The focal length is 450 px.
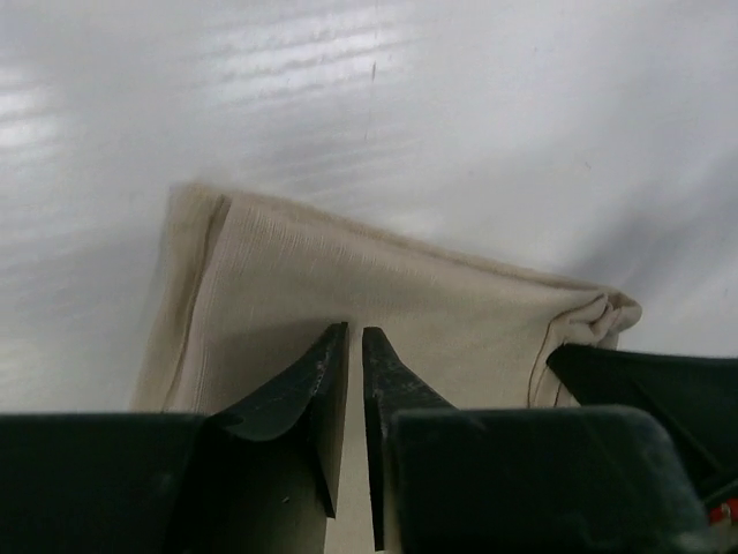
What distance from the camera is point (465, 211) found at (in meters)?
0.166

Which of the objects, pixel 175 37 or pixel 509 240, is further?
pixel 509 240

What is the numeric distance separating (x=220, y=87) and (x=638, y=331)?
247 millimetres

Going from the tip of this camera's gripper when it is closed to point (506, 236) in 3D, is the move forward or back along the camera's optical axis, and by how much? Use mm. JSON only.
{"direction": "forward", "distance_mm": 30}

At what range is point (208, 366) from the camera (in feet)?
0.446

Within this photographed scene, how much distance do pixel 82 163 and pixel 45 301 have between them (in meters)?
0.037

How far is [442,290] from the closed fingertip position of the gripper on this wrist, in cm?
3.9

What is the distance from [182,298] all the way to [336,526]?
0.402ft

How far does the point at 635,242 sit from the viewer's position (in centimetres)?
22.2

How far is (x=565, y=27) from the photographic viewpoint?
0.158 m

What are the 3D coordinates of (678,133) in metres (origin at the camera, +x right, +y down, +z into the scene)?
(0.142, -0.070, 0.207)

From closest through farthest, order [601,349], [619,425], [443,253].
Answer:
[619,425], [443,253], [601,349]

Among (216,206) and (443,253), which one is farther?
(443,253)

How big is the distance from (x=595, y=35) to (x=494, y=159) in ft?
0.199

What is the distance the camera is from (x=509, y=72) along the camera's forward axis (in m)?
0.153

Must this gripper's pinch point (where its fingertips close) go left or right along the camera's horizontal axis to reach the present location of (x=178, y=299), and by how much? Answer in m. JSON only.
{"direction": "left", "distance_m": 0.048}

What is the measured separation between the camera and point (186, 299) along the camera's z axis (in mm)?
127

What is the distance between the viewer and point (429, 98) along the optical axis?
14.3 centimetres

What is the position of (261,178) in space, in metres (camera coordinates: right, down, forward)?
(-0.032, -0.030, 0.128)

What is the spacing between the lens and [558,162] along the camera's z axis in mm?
179

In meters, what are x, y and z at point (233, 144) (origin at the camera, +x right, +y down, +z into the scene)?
(-0.038, -0.037, 0.121)

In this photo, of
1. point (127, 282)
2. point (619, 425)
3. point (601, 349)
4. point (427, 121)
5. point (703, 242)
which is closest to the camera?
point (619, 425)

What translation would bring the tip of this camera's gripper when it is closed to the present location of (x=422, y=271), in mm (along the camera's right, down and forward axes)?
(24, -20, 11)

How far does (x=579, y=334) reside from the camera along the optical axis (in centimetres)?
20.5

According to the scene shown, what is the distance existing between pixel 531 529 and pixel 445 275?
0.439 ft

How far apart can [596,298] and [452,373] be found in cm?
14.3
